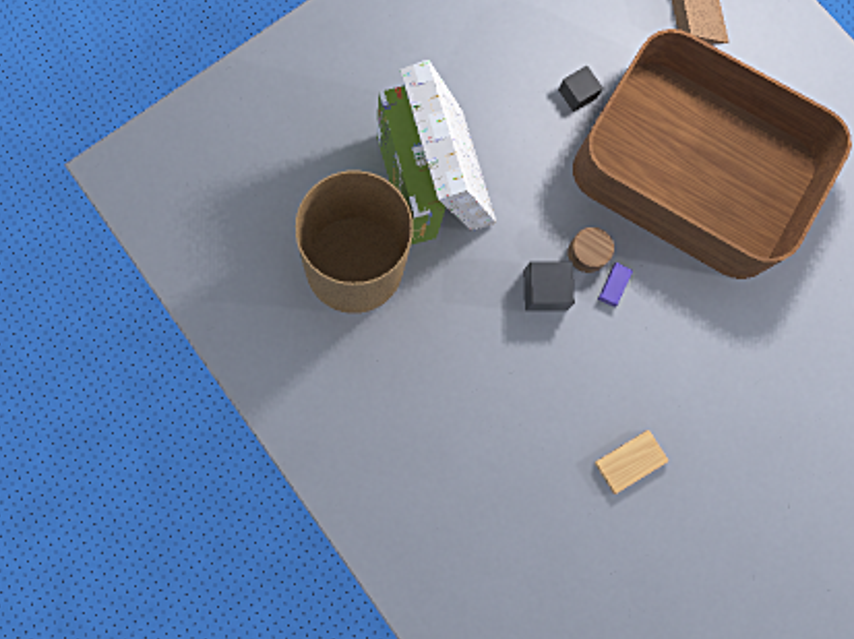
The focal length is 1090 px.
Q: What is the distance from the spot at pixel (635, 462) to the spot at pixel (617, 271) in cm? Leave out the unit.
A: 18.8
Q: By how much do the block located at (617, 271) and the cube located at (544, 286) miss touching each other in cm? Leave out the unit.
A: 3.2
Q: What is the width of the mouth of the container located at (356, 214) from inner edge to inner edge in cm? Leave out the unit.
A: 10.1
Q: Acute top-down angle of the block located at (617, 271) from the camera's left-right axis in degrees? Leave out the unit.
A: 64
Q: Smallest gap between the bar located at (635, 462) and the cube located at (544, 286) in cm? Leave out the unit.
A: 14.0
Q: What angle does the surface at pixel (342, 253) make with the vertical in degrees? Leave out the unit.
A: 90
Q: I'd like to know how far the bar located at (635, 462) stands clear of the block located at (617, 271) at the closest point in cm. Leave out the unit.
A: 12.5
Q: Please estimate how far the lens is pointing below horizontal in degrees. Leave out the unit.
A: 80
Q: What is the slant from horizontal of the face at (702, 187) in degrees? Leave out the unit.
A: 0
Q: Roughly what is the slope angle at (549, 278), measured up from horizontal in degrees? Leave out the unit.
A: 0
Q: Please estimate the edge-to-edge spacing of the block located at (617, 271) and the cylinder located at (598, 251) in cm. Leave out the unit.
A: 0.8
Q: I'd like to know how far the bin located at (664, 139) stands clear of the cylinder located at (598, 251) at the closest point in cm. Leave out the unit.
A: 3.3
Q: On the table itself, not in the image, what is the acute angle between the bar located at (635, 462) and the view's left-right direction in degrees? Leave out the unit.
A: 31
